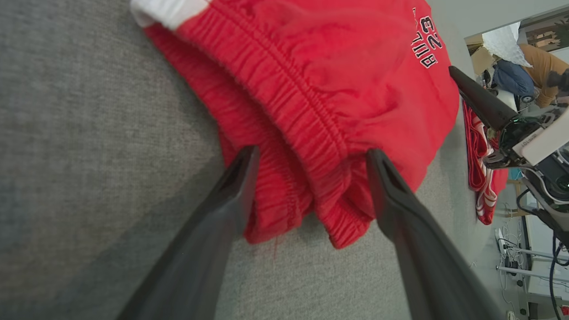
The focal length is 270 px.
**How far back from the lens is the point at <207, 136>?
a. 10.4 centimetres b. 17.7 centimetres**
a. 10.4 centimetres

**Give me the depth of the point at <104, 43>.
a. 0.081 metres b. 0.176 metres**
a. 0.081 metres

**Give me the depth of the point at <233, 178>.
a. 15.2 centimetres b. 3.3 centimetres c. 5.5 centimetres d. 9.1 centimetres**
d. 9.1 centimetres

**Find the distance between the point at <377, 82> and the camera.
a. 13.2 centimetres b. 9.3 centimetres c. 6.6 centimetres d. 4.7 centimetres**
a. 13.2 centimetres

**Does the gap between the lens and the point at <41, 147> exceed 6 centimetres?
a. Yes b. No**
a. Yes

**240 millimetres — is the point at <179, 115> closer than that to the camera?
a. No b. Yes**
b. Yes

